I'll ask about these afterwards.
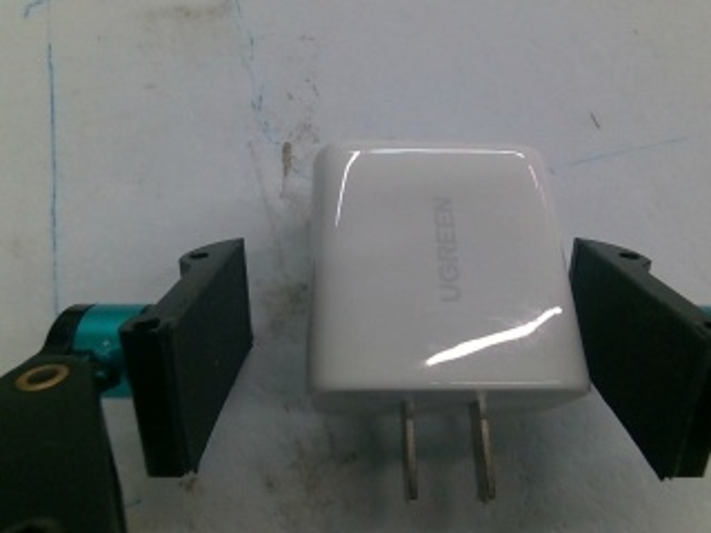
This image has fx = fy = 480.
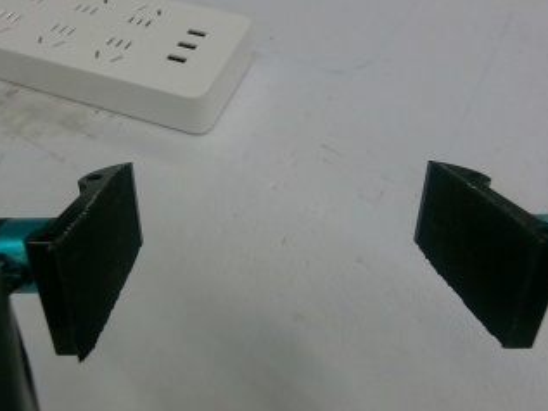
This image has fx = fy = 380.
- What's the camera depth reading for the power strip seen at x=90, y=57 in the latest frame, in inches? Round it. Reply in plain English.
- Seen from the camera, the power strip seen at x=90, y=57 in the latest frame lies at a depth of 9 in.
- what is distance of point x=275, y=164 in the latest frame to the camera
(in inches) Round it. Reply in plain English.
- Point x=275, y=164 in the latest frame has a depth from the camera of 9 in.
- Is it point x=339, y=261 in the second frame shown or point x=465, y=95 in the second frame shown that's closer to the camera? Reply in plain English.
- Comparing point x=339, y=261 in the second frame shown with point x=465, y=95 in the second frame shown, the nearer to the camera is point x=339, y=261 in the second frame shown.
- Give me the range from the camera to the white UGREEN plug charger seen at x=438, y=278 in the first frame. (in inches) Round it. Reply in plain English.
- From the lens, the white UGREEN plug charger seen at x=438, y=278 in the first frame is about 3 in away.
